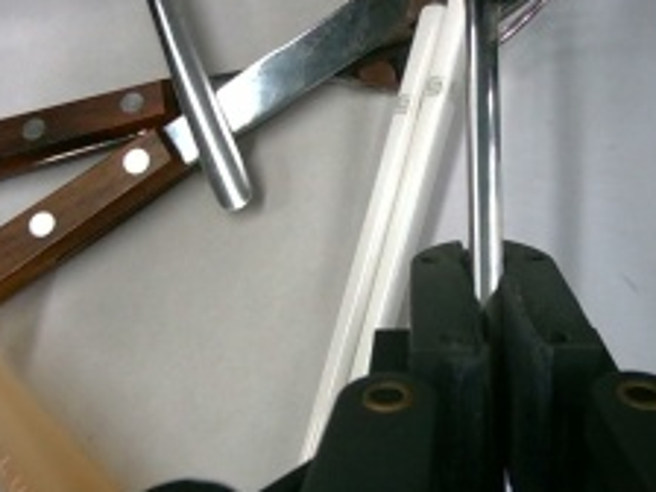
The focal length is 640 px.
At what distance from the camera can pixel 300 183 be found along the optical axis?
0.553ft

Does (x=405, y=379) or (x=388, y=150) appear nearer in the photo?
(x=405, y=379)

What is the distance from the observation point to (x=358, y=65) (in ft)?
0.56

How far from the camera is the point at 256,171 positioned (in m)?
0.17

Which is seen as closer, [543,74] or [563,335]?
[563,335]

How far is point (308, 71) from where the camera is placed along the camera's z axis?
169 mm

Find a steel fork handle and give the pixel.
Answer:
(481,118)

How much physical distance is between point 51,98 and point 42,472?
0.342ft

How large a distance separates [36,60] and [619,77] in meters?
0.17

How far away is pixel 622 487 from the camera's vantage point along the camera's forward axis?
2.24 inches

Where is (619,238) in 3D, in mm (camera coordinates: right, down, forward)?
(71, -2, 146)

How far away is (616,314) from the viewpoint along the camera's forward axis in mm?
141

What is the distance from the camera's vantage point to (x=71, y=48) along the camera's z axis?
0.20 m

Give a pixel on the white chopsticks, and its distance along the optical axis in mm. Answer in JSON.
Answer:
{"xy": [396, 177], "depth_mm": 155}

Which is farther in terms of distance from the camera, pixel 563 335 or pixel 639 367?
pixel 639 367

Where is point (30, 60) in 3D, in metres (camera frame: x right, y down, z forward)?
(-0.085, -0.054, 0.199)

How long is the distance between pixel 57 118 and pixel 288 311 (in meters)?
0.08

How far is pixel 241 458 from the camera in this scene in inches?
5.95
